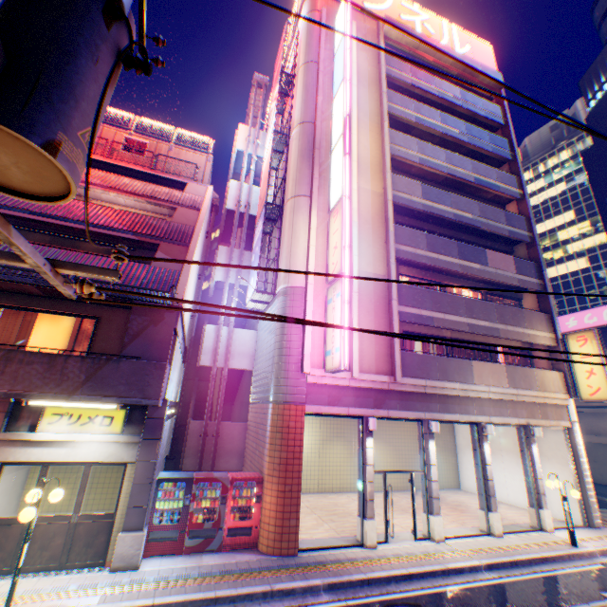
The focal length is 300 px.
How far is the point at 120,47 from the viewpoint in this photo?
2355 millimetres

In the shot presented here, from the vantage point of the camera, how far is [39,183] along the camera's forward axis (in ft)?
6.85

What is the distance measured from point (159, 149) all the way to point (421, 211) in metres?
16.3

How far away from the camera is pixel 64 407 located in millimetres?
8734

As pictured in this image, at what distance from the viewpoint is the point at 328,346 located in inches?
444

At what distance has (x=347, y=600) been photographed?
7.70 m

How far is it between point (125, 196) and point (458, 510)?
2238 cm

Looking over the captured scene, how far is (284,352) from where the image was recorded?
1156 cm

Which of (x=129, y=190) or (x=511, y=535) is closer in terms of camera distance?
(x=511, y=535)

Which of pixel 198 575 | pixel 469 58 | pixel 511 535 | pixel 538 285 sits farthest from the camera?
pixel 469 58

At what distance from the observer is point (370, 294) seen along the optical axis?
13.4 m

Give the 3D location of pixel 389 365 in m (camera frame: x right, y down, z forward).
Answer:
(3.58, 2.59, 12.66)

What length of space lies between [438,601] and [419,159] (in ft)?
61.0

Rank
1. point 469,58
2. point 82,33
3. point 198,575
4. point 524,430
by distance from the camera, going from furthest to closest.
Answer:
point 469,58 → point 524,430 → point 198,575 → point 82,33

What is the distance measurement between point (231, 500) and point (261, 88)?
25.5 metres

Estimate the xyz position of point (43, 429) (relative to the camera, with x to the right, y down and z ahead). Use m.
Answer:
(-7.24, 3.50, 8.45)

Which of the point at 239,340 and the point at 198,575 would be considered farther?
the point at 239,340

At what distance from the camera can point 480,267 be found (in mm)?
16094

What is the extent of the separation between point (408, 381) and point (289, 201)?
9525mm

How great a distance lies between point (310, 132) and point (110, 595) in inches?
709

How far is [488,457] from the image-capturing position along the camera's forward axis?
1301cm

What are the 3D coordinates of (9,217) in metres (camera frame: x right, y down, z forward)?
(-10.56, -3.09, 10.91)

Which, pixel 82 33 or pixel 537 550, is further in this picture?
pixel 537 550
